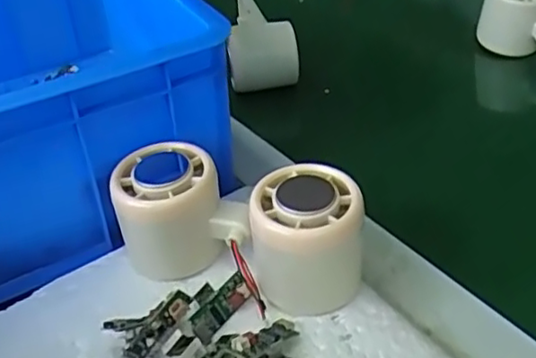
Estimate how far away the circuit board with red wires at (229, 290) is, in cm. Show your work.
Opposite edges: (230, 239), (264, 318)
True span: about 4.3 cm
Apparent span = sqrt((264 - 230)^2 + (318 - 239)^2) = 86 px
Focal length: about 630 px
Distance = focal length * true span / apparent span = 630 * 4.3 / 86 = 31.5 cm
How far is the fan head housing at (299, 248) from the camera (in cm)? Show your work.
Opposite edges: (305, 163), (305, 316)
True span: about 7.8 cm
Apparent span = 316 - 163 = 153 px
Distance = focal length * true span / apparent span = 630 * 7.8 / 153 = 32.1 cm
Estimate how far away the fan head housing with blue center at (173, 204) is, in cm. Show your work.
Opposite edges: (166, 141), (166, 281)
True span: about 7.7 cm
Apparent span = 281 - 141 = 140 px
Distance = focal length * true span / apparent span = 630 * 7.7 / 140 = 34.6 cm
